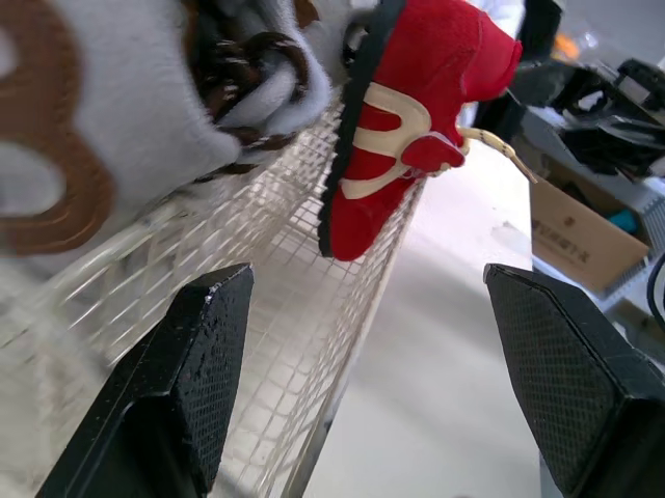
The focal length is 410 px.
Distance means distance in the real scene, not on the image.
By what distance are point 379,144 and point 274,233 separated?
150 mm

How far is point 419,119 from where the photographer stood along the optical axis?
18.3 cm

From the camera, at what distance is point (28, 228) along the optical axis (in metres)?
0.079

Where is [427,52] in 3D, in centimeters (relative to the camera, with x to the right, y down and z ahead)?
(3.7, -7.8, 16.3)

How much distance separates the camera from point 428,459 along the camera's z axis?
23.6cm

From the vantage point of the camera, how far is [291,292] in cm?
28.8

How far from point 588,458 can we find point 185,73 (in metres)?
0.092

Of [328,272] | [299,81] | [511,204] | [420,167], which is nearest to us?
[299,81]

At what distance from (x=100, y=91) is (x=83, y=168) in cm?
1.5

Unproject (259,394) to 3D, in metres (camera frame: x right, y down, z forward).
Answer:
(-0.041, 0.081, 0.225)

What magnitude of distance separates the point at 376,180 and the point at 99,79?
15.4 centimetres

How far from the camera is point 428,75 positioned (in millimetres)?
168

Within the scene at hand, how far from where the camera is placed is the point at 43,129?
0.071 metres

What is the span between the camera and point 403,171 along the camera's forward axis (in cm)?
20.9

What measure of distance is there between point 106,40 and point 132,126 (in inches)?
0.54

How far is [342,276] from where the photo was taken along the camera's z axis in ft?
1.051

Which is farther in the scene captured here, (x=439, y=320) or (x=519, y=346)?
(x=439, y=320)

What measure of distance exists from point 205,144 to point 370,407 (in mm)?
211

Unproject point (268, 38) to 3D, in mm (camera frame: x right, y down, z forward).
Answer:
(-14, -45, 88)

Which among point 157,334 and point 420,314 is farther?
point 420,314

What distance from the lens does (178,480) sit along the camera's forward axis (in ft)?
0.208

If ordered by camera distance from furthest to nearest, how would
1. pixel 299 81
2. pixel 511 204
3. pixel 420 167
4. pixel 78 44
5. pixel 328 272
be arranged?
pixel 511 204
pixel 328 272
pixel 420 167
pixel 299 81
pixel 78 44

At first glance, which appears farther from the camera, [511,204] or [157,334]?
[511,204]
